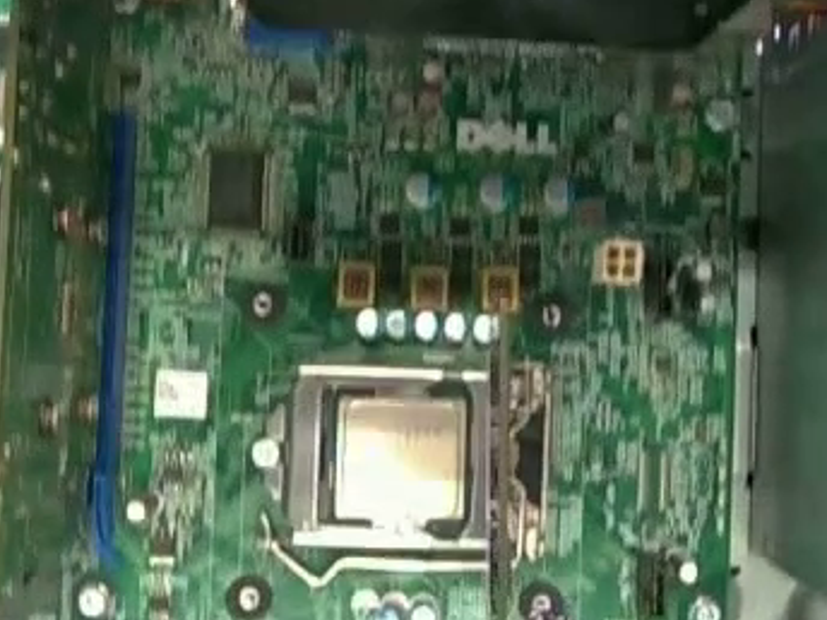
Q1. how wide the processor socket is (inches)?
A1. about 2.0 inches

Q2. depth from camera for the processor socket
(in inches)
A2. about 9.5 inches

